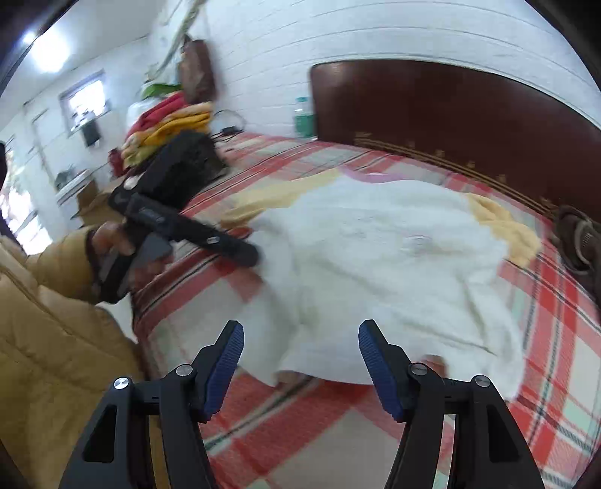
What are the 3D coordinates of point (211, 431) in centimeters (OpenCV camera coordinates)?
(-6.8, 12.8, 13.2)

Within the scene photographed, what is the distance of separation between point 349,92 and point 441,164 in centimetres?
30.2

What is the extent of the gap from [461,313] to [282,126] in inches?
32.99

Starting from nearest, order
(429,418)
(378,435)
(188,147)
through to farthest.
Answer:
(429,418) < (378,435) < (188,147)

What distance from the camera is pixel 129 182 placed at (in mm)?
163

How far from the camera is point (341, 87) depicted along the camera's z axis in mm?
479

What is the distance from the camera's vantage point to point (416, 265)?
0.706 ft

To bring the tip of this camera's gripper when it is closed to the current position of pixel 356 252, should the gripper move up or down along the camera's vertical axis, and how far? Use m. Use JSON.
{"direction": "up", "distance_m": 0.048}

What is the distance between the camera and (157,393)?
0.062 m

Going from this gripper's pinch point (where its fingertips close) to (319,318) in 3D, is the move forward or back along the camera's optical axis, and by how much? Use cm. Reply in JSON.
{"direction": "forward", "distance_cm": 5.8}

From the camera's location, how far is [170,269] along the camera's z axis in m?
0.278

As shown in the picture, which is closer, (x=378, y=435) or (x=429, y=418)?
(x=429, y=418)

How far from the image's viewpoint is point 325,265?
0.776 feet

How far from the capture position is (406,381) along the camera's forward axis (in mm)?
69

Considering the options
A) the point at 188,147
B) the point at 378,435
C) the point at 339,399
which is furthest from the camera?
the point at 188,147

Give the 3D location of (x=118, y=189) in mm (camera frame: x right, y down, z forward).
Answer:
(-174, -70, 161)

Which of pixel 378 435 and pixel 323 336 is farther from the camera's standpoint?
pixel 323 336

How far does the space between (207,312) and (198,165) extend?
0.474 feet

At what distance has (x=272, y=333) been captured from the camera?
18.6 cm

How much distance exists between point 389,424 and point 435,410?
0.335 feet

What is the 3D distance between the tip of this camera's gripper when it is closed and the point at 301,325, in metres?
0.058

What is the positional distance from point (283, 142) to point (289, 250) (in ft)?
1.782

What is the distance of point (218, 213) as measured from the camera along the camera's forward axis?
1.219 ft

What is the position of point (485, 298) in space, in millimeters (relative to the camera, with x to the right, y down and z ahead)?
(189, 36, 179)

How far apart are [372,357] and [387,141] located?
0.556 m

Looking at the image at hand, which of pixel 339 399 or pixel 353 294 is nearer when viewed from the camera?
pixel 339 399

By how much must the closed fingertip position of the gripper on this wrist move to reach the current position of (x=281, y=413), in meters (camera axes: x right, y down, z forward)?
(-0.015, 0.072, 0.013)
